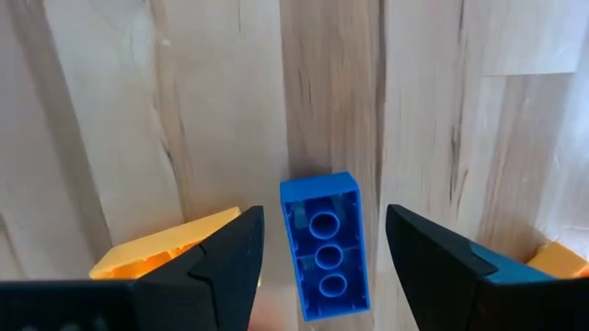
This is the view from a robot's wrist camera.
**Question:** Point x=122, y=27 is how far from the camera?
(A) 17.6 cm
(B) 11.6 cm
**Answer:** B

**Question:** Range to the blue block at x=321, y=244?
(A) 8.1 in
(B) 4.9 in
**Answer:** B

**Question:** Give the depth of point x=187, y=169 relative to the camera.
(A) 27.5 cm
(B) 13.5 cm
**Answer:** B

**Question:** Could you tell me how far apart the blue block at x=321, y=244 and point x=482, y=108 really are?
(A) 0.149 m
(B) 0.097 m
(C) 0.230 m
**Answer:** B

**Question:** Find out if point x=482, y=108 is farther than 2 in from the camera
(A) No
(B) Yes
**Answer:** B

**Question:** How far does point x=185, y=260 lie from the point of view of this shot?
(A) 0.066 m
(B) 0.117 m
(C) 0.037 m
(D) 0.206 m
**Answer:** A

